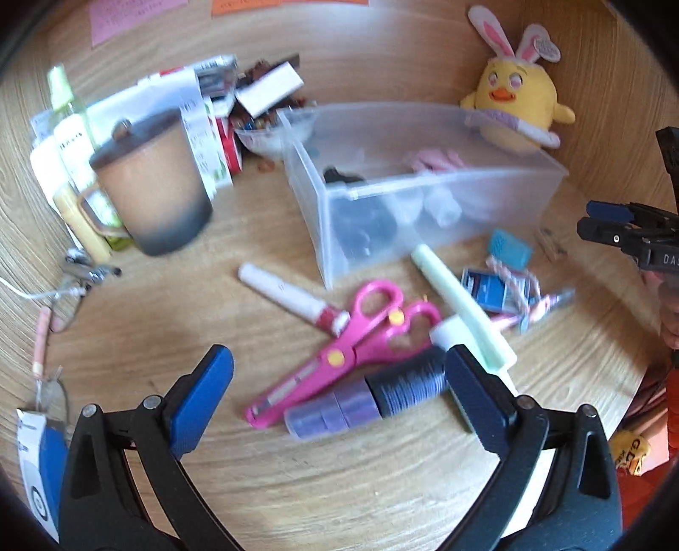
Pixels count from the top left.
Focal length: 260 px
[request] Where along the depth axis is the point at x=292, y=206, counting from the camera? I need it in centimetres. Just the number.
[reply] 24
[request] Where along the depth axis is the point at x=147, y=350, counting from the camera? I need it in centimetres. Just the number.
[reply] 15
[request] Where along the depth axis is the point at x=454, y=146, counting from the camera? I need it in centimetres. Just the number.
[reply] 30
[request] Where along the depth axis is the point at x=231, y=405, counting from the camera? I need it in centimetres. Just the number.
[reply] 13
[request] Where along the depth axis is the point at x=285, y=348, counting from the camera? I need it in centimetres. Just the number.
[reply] 15
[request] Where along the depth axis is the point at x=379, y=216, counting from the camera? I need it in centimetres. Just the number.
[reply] 15
